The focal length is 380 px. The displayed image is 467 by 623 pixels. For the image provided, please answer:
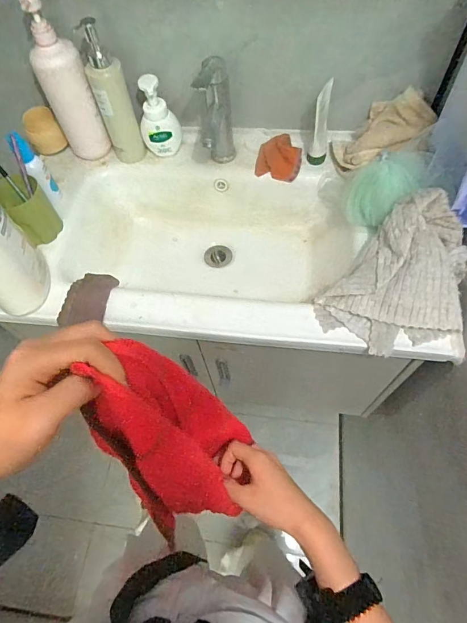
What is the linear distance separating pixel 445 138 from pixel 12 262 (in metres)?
0.67

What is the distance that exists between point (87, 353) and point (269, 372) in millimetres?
1126

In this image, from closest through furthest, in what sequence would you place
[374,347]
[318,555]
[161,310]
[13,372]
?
[13,372] → [318,555] → [374,347] → [161,310]

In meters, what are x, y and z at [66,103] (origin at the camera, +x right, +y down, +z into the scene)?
(-0.309, -0.383, 0.698)

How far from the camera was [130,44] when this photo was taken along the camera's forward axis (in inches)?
27.23

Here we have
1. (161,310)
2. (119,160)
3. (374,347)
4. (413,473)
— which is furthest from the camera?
(119,160)

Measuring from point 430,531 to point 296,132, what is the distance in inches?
30.38

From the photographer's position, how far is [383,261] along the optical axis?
0.57 m

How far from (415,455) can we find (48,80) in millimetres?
936

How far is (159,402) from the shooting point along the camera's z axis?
29.3 cm

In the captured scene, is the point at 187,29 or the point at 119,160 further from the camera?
the point at 119,160

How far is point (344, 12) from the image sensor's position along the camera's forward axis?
0.62 m

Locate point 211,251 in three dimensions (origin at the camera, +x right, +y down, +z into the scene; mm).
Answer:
(-50, -132, 836)

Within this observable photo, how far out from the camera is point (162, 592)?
1.229 feet

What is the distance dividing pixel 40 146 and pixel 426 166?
0.76 meters

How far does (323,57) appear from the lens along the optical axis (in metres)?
0.68

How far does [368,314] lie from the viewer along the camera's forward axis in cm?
56.6

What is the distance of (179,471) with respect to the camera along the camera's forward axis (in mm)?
333

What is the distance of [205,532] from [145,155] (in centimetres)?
103.4

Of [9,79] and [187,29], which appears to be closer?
[187,29]

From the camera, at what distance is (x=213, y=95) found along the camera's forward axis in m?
0.67

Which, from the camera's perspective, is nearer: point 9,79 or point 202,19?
point 202,19

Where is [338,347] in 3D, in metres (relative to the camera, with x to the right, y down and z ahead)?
(0.160, 0.055, 0.576)
